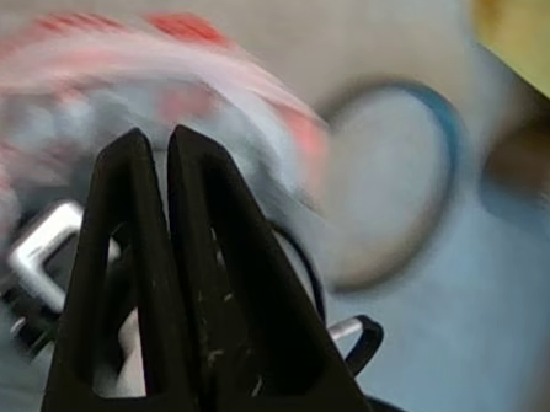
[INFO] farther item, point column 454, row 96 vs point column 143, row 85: point column 454, row 96
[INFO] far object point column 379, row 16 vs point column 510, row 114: point column 510, row 114
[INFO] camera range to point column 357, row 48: 84.5 cm
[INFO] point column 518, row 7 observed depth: 88.1 cm
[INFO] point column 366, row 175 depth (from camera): 92.2 cm
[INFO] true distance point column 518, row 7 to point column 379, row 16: 14.3 cm
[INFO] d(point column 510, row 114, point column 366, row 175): 20.8 cm
